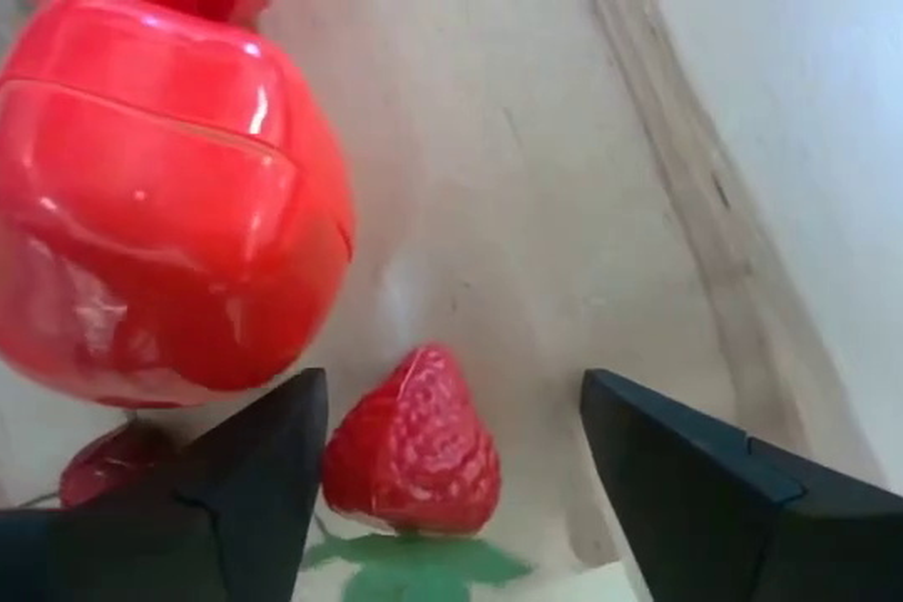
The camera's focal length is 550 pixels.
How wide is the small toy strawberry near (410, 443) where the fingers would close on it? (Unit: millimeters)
29 mm
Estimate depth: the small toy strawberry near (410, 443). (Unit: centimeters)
9.2 cm
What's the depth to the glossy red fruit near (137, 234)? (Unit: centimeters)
5.6 cm
